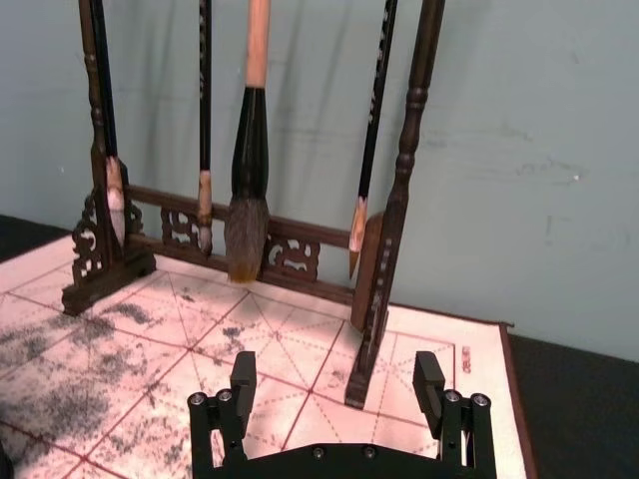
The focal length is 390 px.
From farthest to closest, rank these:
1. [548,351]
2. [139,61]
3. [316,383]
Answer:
[139,61], [548,351], [316,383]

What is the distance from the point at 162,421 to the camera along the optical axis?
24.8 cm

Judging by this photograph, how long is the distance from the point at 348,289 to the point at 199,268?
7.98 inches

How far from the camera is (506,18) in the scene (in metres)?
0.311

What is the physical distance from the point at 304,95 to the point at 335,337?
23.1 cm

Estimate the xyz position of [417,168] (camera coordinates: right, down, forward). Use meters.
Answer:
(0.092, -0.068, 0.368)

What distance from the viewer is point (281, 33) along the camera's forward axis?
367 millimetres

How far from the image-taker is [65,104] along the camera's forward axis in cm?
43.9

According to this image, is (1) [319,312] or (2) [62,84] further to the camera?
(2) [62,84]

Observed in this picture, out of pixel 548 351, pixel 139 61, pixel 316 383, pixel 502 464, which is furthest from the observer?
pixel 139 61

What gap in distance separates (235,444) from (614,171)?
357 millimetres

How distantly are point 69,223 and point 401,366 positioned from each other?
1.463 feet

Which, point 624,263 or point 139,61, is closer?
point 624,263

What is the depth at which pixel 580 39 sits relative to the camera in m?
0.301

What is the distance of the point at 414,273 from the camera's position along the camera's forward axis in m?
0.401

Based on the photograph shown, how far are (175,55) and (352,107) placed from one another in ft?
0.643

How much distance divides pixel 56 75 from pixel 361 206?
0.394 m

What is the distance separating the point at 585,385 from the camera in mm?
305

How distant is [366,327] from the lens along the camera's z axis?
0.274 meters

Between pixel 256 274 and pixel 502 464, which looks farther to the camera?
pixel 256 274

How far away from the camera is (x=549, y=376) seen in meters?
0.312

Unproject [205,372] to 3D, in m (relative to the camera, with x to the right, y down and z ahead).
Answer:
(-0.086, 0.099, 0.291)

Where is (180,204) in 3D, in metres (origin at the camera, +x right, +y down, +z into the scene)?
(-0.117, -0.031, 0.328)
